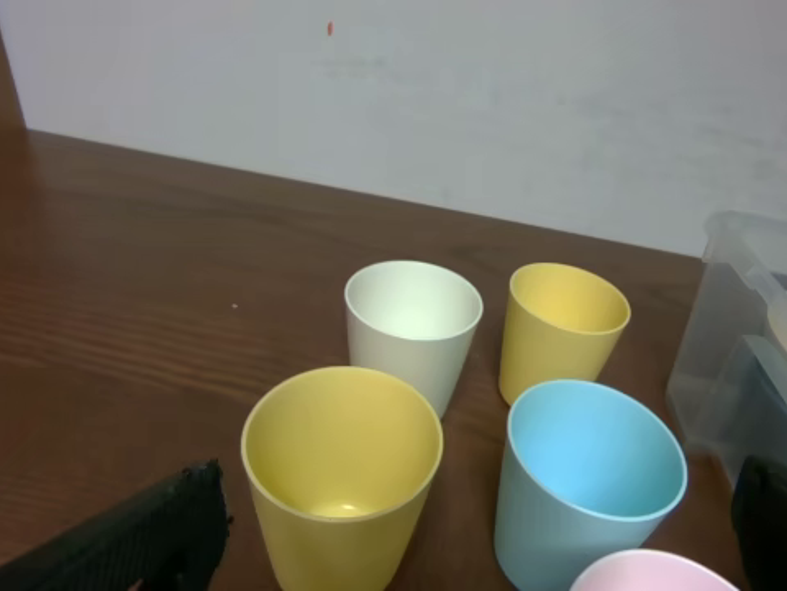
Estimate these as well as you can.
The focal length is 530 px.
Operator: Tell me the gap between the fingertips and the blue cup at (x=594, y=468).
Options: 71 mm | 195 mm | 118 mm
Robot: 195 mm
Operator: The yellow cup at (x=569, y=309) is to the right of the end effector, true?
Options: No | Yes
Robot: Yes
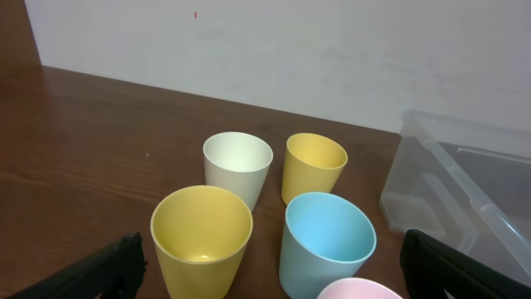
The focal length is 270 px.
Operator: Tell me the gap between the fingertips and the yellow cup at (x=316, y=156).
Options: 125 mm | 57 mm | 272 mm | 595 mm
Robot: 272 mm
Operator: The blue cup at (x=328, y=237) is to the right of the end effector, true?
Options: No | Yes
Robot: Yes
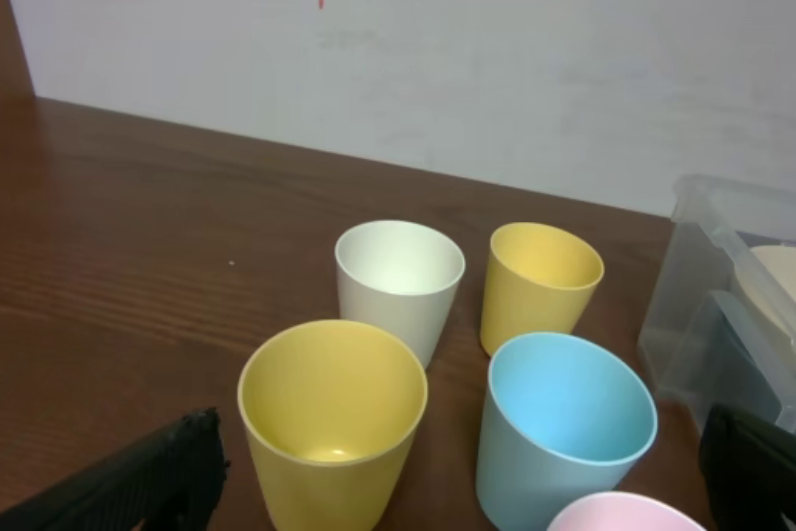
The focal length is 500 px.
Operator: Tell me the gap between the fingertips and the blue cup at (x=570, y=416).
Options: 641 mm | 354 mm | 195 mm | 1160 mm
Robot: 195 mm
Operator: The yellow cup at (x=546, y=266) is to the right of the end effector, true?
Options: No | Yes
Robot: Yes
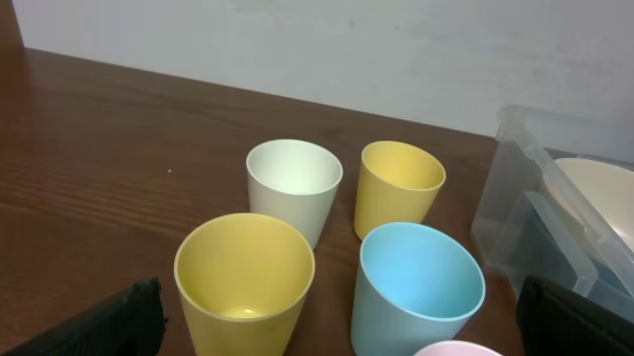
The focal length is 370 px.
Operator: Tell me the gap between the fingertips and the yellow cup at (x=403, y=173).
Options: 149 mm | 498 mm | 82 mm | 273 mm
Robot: 273 mm
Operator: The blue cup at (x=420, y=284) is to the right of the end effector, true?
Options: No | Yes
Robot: Yes
